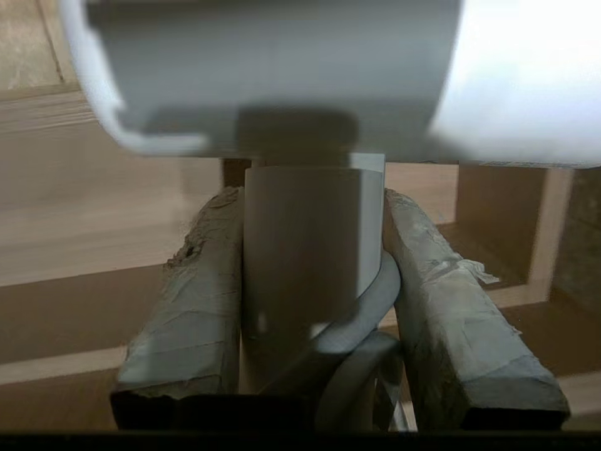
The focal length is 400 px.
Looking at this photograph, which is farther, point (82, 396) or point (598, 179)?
point (598, 179)

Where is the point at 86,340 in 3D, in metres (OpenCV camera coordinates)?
(-0.170, 0.091, 0.315)

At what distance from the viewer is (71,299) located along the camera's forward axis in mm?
358

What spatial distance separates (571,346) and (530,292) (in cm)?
4.8

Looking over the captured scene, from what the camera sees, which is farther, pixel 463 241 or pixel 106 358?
pixel 463 241

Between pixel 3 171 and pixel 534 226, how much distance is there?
422 millimetres

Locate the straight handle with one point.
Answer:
(309,250)

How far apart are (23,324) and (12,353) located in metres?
0.034

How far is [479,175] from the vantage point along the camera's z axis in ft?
1.165

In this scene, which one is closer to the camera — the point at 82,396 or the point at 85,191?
the point at 82,396

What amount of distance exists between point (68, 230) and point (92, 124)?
100 mm

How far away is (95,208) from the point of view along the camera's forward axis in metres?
0.354

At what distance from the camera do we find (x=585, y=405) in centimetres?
25.9

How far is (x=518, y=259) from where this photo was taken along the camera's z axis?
0.325 m

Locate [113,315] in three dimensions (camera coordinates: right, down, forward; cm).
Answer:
(-15.9, 7.6, 33.8)

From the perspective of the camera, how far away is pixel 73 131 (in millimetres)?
326

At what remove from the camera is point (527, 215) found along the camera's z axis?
303 mm

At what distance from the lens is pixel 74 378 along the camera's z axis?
0.289m
